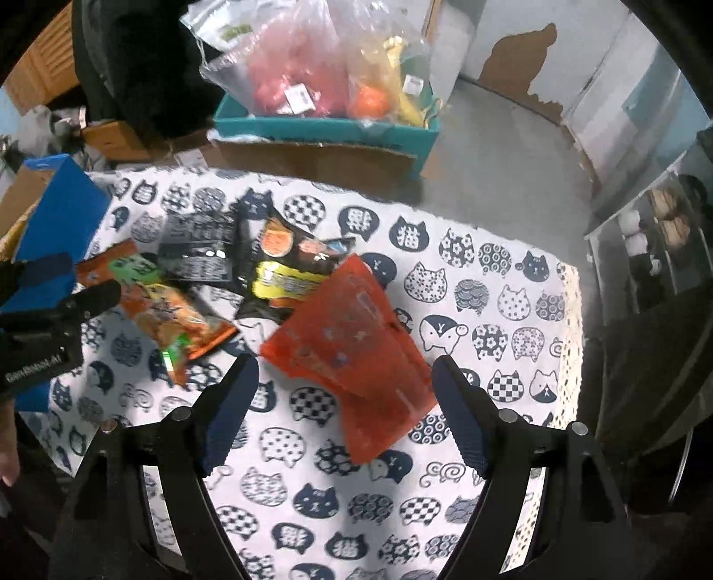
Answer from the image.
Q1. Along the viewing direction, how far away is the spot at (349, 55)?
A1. Its depth is about 27.4 centimeters.

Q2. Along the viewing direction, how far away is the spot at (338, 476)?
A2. Its depth is about 20.2 centimeters.

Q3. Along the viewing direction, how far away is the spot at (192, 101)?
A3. Its depth is about 48.3 centimeters.

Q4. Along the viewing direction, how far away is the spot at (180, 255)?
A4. Its depth is about 22.0 centimeters.

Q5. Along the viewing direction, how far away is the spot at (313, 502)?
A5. Its depth is about 18.9 centimeters.

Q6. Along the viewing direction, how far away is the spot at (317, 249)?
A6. Its depth is about 21.0 centimeters.

